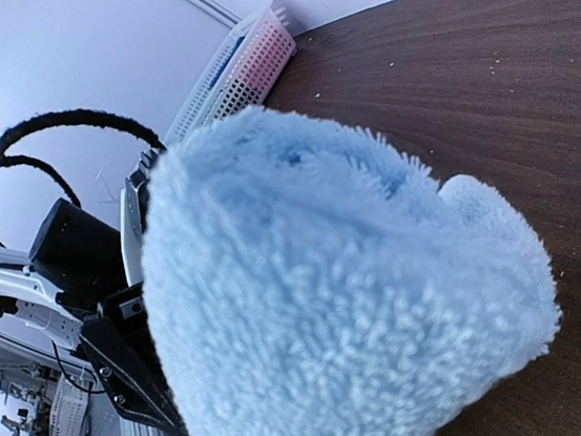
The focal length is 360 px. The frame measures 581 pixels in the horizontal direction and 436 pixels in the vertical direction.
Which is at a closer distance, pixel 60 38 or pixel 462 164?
pixel 462 164

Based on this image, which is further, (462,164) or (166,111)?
(166,111)

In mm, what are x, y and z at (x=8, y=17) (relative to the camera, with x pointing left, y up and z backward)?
(645, 457, -545)

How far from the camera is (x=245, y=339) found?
0.06 metres

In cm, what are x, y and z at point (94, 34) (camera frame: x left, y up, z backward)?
(45.3, 42.2, -65.9)

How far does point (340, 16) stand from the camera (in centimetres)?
54.4

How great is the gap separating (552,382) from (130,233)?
24.6 cm

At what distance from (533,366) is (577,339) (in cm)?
2.7

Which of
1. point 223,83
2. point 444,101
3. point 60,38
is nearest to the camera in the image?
point 444,101

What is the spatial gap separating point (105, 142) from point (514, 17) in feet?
2.65

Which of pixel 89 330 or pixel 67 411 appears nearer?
pixel 89 330

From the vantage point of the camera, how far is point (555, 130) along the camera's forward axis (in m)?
0.18

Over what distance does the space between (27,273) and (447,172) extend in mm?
418

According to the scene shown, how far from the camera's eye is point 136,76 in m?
0.73

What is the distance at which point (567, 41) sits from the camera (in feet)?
0.62

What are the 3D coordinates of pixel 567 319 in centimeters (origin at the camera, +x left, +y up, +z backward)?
(-14.3, -5.3, -14.1)

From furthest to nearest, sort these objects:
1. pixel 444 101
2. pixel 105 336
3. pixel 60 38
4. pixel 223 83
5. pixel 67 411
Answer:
pixel 67 411 > pixel 60 38 > pixel 223 83 > pixel 444 101 > pixel 105 336

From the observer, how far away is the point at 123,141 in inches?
30.04

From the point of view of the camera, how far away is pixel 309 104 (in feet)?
1.61

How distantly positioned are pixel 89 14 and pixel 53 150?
33.1cm

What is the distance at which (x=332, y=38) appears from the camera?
535 mm

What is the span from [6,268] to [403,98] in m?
0.47

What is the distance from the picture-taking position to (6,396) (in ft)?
9.52
